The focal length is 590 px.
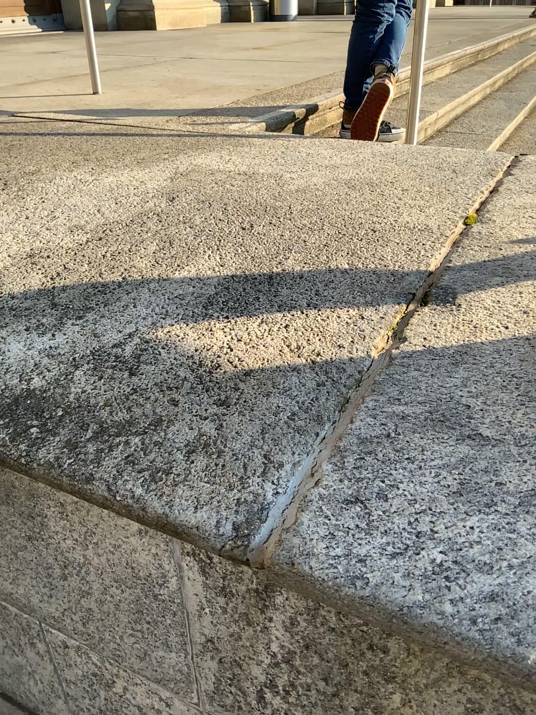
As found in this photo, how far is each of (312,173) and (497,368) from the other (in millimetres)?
818

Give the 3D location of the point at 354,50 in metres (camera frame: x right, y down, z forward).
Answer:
(0.34, -1.14, 2.27)

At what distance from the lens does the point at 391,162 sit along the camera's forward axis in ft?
4.72

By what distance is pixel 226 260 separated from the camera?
91 cm

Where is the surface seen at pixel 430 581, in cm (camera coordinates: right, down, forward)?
(12, 17, 43)

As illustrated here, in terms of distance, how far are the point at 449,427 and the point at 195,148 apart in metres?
1.26

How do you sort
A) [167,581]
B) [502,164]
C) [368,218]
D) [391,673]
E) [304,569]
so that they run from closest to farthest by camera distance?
[304,569], [391,673], [167,581], [368,218], [502,164]

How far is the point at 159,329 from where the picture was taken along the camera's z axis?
2.41 feet

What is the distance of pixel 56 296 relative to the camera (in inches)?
32.4

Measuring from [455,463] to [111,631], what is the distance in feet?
2.20

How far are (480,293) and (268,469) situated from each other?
1.41ft

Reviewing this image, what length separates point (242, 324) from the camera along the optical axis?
2.43 feet

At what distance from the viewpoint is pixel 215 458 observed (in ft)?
1.77

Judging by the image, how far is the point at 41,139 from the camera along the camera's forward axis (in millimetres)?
1732

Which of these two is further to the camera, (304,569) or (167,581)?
(167,581)

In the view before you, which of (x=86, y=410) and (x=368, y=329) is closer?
(x=86, y=410)

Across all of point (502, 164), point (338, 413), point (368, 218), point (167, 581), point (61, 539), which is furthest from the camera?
point (502, 164)

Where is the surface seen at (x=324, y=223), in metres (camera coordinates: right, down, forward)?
(0.10, -0.22, 1.02)

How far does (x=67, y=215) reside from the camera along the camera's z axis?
1.11 metres

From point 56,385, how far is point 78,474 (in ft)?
0.48

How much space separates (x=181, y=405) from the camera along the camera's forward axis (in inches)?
23.8

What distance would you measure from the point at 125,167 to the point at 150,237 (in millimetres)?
500

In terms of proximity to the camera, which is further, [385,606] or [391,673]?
[391,673]
